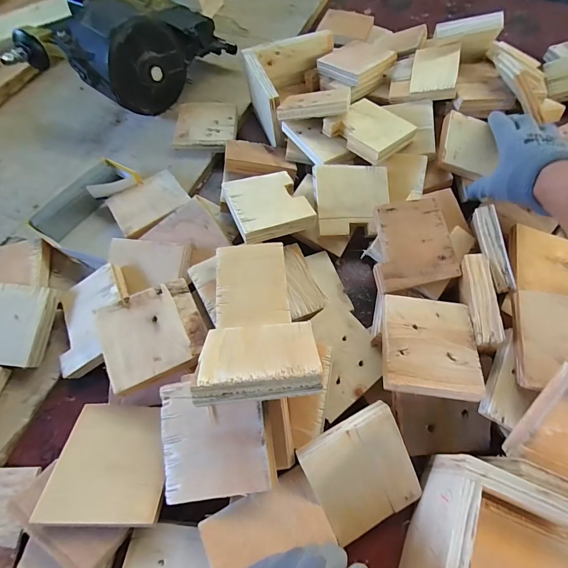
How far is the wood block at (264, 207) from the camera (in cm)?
38.9
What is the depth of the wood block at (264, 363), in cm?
26.6
